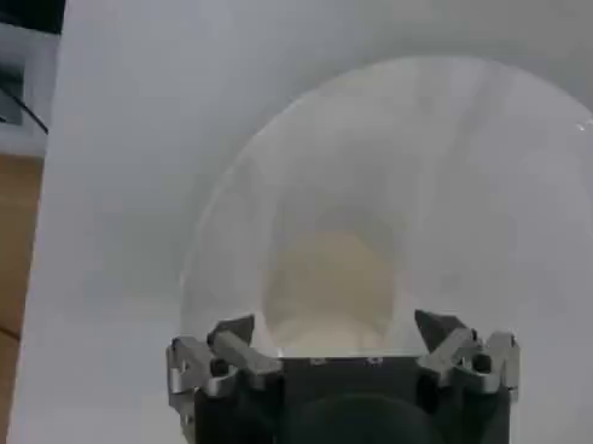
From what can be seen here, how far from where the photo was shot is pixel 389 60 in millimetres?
236

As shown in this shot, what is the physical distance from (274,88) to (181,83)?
2.16 inches

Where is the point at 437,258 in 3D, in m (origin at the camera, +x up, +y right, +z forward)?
(-0.023, 0.089, 0.243)

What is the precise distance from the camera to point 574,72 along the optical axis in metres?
0.25

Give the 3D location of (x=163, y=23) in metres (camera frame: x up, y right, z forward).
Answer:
(0.116, -0.078, 0.236)

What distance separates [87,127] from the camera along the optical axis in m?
0.23

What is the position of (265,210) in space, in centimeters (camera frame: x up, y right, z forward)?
(0.7, -1.8, 23.5)

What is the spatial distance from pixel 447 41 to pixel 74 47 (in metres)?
0.22

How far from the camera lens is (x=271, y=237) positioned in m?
0.24

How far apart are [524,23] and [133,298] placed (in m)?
0.30

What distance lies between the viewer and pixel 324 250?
238mm

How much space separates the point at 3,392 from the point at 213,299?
964 mm

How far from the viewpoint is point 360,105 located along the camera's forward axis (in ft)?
0.75

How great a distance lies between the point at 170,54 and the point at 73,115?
0.07 meters

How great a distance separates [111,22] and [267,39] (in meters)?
0.09

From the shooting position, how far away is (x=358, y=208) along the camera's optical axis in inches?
9.32

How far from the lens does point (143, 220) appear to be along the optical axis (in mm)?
238

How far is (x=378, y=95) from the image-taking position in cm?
23.0
